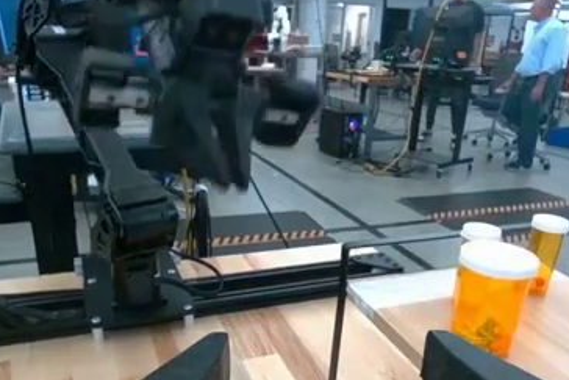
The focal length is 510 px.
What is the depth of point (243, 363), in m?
0.557
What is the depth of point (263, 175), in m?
4.538
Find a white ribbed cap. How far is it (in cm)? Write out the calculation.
Pixel: (494, 258)
Edges: (460, 254), (538, 267)
Size in pixels = √((538 - 460)² + (267 - 254)²) = 79 px
True size ≈ 4.6 cm
Depth = focal length × true size / size in pixels = 510 × 4.6 / 79 = 29.7 cm
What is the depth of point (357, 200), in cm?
395.9
